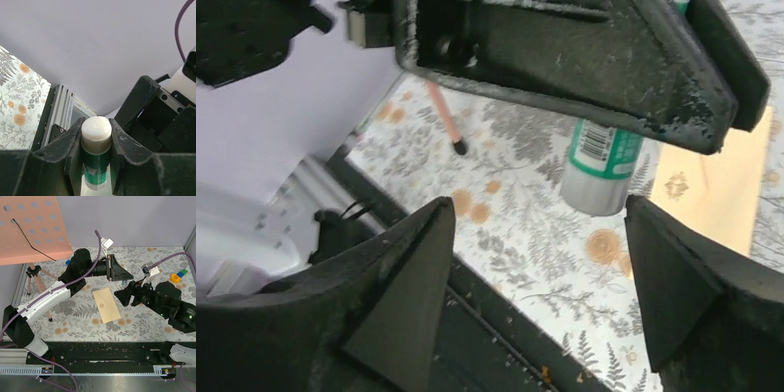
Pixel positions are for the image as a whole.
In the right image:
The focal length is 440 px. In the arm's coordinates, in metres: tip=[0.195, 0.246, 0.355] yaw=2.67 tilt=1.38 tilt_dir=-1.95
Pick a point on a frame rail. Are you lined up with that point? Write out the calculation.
Frame rail: at (512, 330)
Spot straight below the gripper: (692, 321)
Error right in the picture ≈ -0.199 m
Error up in the picture ≈ 0.000 m
Picture right, in the arm's axes = (cos(yaw), sin(yaw)) = (cos(2.67), sin(2.67)) = (-0.891, 0.454)
Picture up, in the arm's axes = (-sin(yaw), cos(yaw)) = (-0.454, -0.891)
Move = error right × picture right + error up × picture up = -0.199 × (-0.891, 0.454) + 0.000 × (-0.454, -0.891) = (0.177, -0.090) m
Target = tip + move = (0.195, 0.246) + (0.177, -0.090) = (0.372, 0.156) m
Distance to move = √(0.177² + (-0.090)²) = 0.199 m
Lined up (within 0.02 m)? 0.199 ≥ 0.02, so no
